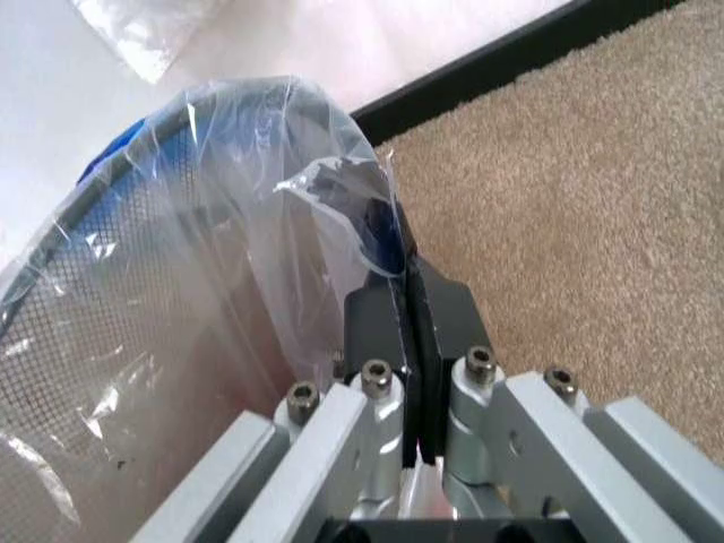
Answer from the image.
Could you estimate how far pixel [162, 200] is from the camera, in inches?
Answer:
Roughly 8.3 in
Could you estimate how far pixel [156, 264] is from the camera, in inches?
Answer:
Roughly 8.4 in
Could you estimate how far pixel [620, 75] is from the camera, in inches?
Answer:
Roughly 15.5 in
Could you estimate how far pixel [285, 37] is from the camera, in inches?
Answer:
Roughly 15.9 in
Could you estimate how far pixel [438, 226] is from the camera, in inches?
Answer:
Roughly 16.8 in
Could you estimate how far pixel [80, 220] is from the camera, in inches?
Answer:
Roughly 8.0 in
